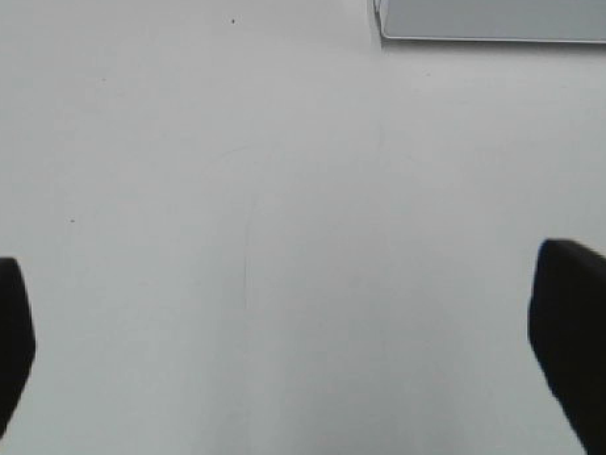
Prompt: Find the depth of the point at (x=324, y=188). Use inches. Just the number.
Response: 18.0

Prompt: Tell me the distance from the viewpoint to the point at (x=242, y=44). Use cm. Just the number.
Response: 53.7

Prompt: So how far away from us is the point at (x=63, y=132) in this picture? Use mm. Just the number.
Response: 477

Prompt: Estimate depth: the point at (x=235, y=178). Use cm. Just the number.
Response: 46.0

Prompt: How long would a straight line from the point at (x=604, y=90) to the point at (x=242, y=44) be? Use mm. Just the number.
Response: 294

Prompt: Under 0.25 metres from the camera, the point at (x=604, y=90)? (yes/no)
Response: No

